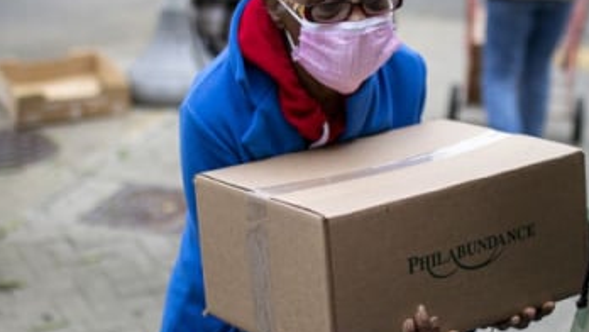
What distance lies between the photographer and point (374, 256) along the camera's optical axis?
2312mm

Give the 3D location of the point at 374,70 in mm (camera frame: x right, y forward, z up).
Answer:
(172, 2774, 205)

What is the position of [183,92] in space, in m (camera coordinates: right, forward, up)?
(-0.62, 7.22, 0.41)

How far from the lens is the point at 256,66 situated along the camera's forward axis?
8.91 ft

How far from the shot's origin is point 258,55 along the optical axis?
270 cm

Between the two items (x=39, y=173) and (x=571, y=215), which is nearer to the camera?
(x=571, y=215)

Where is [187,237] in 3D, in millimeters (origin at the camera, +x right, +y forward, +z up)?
(-234, 2841, -156)

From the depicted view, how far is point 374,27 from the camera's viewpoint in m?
2.71

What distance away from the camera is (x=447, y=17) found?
9510mm

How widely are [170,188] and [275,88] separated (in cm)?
360

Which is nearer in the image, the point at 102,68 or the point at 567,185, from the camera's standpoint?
the point at 567,185

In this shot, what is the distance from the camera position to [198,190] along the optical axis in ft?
8.35

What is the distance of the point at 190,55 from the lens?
743 centimetres

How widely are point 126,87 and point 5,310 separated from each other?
239 cm

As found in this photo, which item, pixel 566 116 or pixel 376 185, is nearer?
pixel 376 185

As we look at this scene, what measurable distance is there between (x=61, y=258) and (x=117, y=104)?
185 centimetres

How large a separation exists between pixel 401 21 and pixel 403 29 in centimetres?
24

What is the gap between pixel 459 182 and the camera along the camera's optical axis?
2.43 metres

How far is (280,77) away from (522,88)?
3.74 metres

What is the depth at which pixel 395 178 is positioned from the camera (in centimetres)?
247

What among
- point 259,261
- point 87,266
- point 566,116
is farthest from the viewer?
point 566,116

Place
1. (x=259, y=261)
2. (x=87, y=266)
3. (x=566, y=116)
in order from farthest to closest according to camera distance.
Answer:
(x=566, y=116)
(x=87, y=266)
(x=259, y=261)

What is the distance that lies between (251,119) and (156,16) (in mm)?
6707
